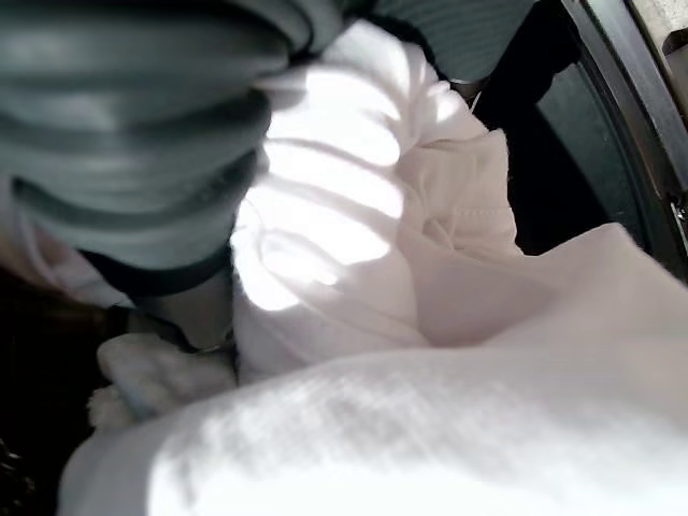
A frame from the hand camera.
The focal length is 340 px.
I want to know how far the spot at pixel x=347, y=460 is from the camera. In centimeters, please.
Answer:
Approximately 7.5 cm.
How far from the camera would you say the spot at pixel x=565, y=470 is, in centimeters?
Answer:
6.9 cm or so.
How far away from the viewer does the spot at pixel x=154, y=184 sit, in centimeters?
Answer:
It's 7.2 cm away.
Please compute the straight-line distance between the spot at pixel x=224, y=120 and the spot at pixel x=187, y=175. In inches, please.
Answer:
It comes to 0.6 in.
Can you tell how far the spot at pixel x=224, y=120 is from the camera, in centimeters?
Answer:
Close to 7.1 cm.
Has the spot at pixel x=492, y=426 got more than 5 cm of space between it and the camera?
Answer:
yep
